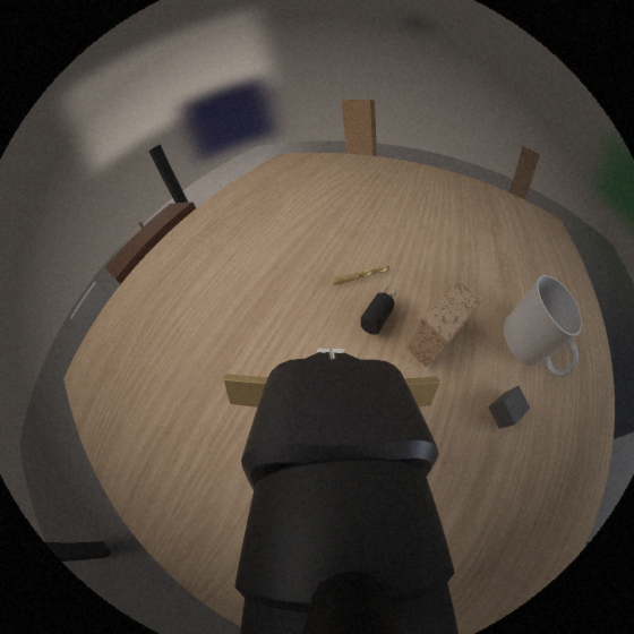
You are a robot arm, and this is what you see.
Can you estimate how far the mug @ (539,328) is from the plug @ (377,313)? 20.9 centimeters
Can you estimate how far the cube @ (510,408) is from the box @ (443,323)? 13.0 centimeters
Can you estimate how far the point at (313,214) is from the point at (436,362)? 37.4 centimeters
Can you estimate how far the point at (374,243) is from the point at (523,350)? 29.2 centimeters
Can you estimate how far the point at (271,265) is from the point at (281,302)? 8.7 centimeters
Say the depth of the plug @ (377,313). 24.5 centimeters
